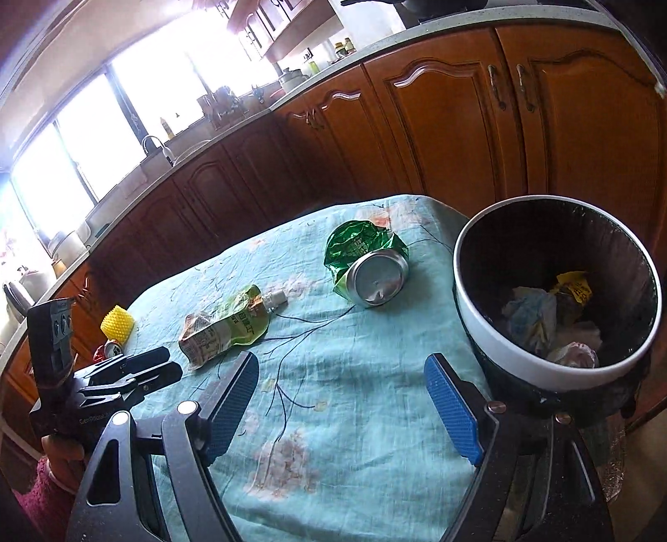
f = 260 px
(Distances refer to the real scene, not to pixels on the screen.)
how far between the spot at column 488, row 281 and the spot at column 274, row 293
227 millimeters

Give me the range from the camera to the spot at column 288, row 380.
200 millimeters

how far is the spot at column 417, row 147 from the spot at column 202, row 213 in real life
1172 millimeters

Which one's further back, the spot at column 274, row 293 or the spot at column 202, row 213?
The spot at column 202, row 213

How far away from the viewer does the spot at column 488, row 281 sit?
214 millimeters

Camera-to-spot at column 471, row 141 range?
544 millimeters

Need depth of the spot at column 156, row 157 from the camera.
1341 millimeters

